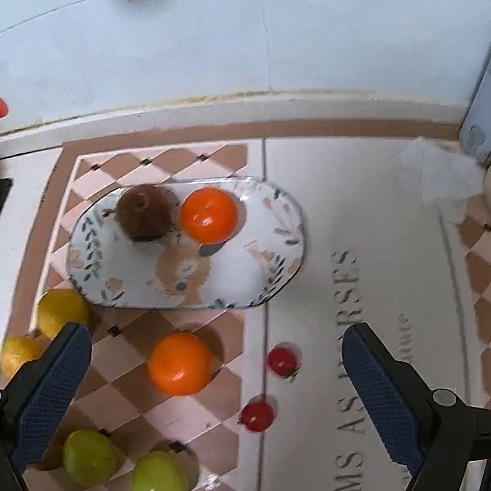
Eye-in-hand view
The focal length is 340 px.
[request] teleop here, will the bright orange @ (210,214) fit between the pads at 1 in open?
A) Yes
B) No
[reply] B)
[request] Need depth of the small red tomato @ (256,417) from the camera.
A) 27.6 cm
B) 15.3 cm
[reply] A)
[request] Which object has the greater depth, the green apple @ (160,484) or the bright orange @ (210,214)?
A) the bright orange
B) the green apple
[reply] A)
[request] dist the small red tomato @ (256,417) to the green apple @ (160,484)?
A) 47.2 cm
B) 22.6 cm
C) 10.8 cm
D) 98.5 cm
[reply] C)
